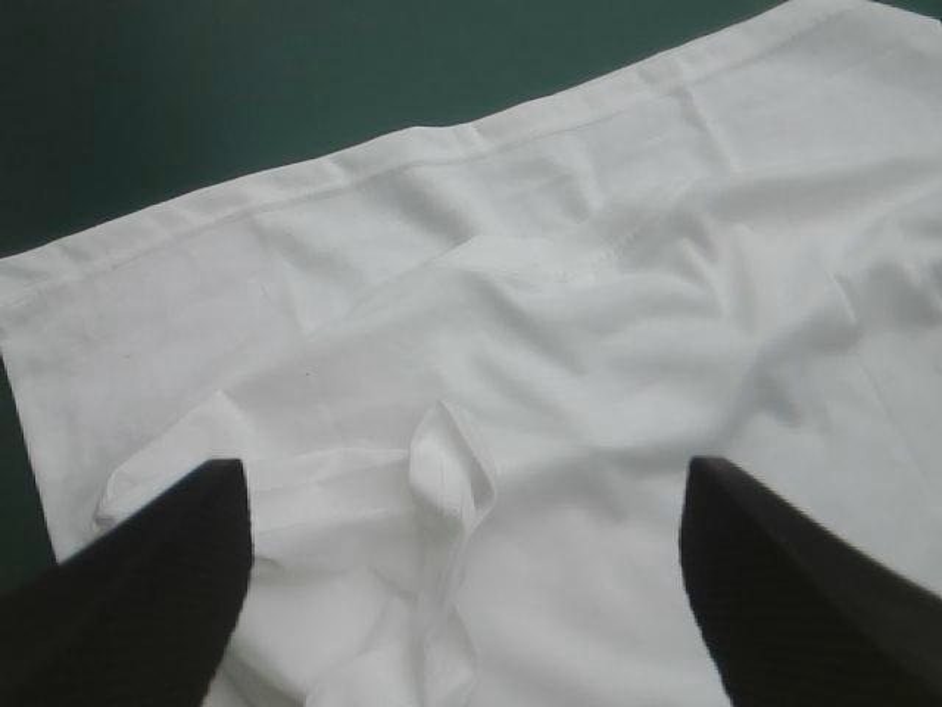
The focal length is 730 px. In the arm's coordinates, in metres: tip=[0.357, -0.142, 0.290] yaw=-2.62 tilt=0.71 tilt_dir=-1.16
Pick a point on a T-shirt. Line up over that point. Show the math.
T-shirt: at (589, 295)
Where the gripper would land: (426, 551)
Offset right in the picture ≈ 0.082 m
Offset up in the picture ≈ 0.121 m
Picture right, in the arm's axes = (cos(yaw), sin(yaw)) = (cos(-2.62), sin(-2.62)) = (-0.867, -0.498)
Picture up, in the arm's axes = (-sin(yaw), cos(yaw)) = (0.498, -0.867)
Move = offset right × picture right + offset up × picture up = 0.082 × (-0.867, -0.498) + 0.121 × (0.498, -0.867) = (-0.011, -0.146) m
New position = tip + move = (0.357, -0.142) + (-0.011, -0.146) = (0.346, -0.288) m
Length of the move = √((-0.011)² + (-0.146)²) = 0.146 m
Lined up to begin with (within 0.02 m)? 0.146 ≥ 0.02, so no
